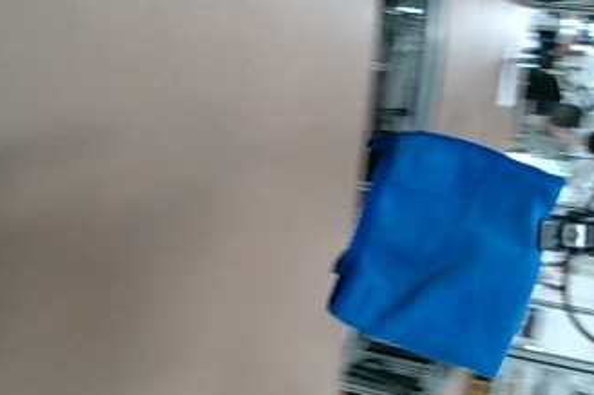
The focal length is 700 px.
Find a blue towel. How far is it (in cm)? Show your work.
Position in the image: (442, 249)
Edges: (358, 221), (536, 278)
Span in the image = √((536 − 358)² + (278 − 221)²) = 187 px
True span ≈ 14.2 cm
Distance = focal length × true span / span in the image = 700 × 14.2 / 187 = 53.2 cm
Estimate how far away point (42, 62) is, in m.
0.595
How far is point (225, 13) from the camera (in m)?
0.868
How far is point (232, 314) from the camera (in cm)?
102.6
